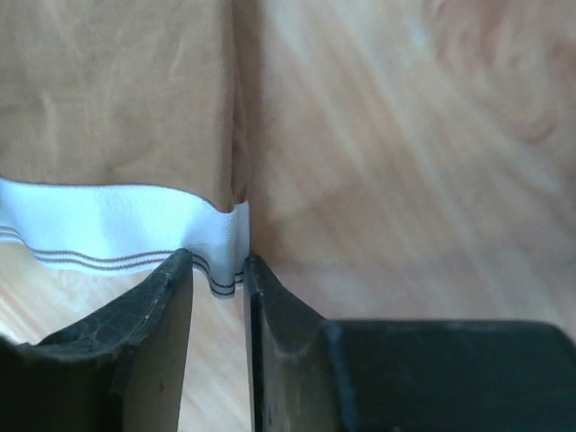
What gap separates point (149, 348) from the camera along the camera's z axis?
0.079 meters

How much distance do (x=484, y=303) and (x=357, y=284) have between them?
3.8cm

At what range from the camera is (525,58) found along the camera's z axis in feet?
0.331

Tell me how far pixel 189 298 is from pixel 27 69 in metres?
0.097

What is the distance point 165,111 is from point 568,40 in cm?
10.2

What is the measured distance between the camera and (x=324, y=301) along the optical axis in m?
0.151

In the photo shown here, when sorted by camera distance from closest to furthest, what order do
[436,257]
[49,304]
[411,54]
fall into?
[411,54]
[436,257]
[49,304]

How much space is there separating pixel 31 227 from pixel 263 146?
0.352ft

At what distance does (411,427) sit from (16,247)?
205 millimetres

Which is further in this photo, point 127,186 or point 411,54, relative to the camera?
point 127,186

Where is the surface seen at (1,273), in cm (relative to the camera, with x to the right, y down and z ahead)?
(-14.7, 3.0, 19.7)

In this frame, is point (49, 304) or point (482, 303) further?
point (49, 304)

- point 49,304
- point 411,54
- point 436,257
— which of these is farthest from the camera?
point 49,304

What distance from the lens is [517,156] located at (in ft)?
0.368

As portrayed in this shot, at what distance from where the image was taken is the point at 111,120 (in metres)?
0.132

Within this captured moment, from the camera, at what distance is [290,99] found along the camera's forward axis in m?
0.118

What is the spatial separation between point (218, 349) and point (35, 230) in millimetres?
93

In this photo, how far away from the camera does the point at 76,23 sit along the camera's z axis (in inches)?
4.68

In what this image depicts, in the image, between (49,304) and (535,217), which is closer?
(535,217)

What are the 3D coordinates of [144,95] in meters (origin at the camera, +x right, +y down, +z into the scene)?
(-0.045, -0.038, 0.125)

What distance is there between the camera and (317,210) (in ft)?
0.439

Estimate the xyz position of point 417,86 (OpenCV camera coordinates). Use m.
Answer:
(0.032, -0.033, 0.109)

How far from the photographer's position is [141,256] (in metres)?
0.159
